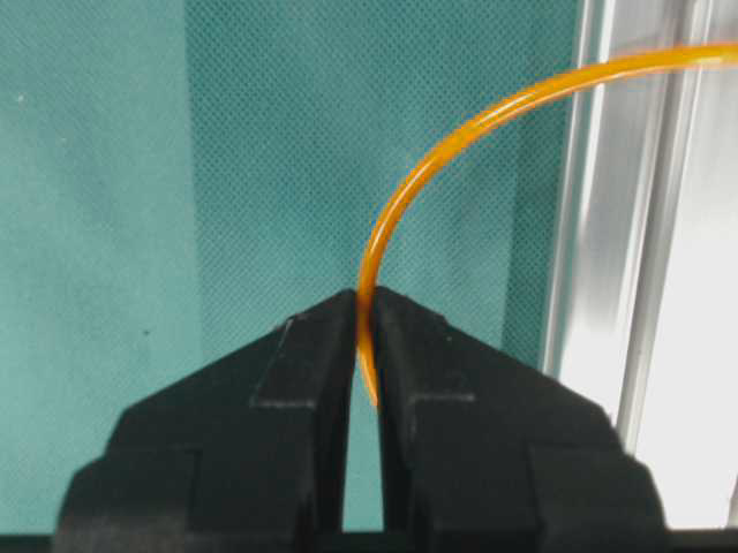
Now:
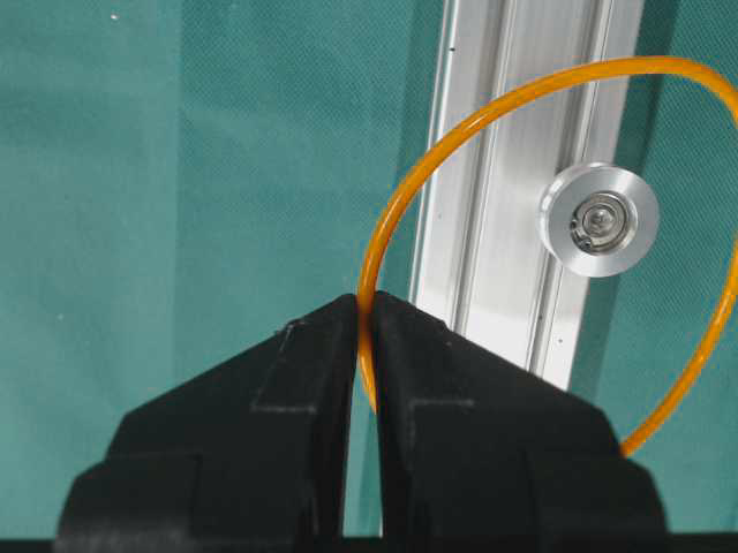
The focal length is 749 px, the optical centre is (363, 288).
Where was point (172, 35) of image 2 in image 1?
out of view
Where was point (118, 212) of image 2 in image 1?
out of view
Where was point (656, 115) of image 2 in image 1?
out of view
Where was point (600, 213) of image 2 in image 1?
out of view
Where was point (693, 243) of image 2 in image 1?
out of view
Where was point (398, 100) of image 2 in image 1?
out of view
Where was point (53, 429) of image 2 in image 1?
[32, 291]
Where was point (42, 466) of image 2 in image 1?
[22, 349]
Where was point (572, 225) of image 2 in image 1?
out of view
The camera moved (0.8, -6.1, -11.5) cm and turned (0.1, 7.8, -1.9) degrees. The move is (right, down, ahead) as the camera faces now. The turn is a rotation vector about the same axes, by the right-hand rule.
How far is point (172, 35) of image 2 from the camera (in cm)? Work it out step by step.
Same point in image 1: out of view, so can't triangulate
Depth ≈ 26.1 cm
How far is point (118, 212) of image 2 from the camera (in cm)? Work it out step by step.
Same point in image 1: out of view, so can't triangulate
Depth ≈ 28.1 cm
